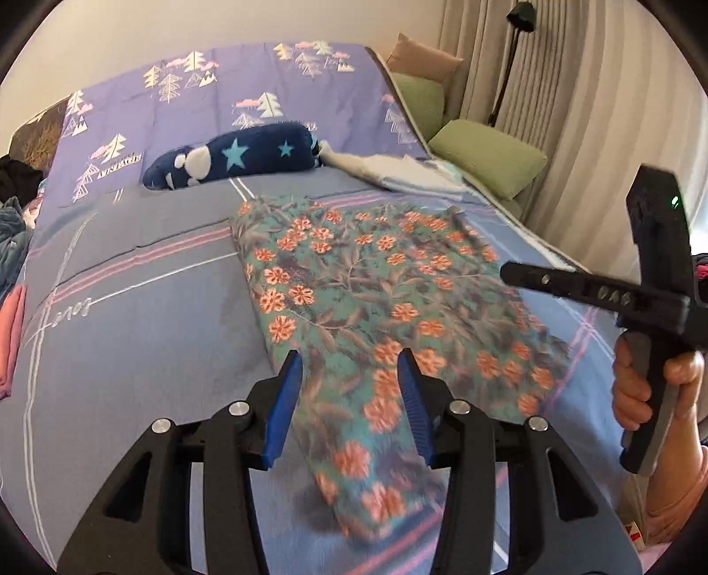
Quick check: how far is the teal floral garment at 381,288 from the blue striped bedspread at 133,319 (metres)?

0.216 m

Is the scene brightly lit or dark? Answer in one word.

Bright

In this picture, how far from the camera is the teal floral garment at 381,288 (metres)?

0.213 m

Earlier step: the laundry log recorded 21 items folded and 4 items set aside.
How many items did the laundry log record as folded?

21 items

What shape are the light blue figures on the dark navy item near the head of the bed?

They are shaped like five-pointed stars.

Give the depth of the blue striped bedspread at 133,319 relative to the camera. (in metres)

0.180 m

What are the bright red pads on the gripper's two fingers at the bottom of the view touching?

The pads are blue, not red, and aren't gripping anything.

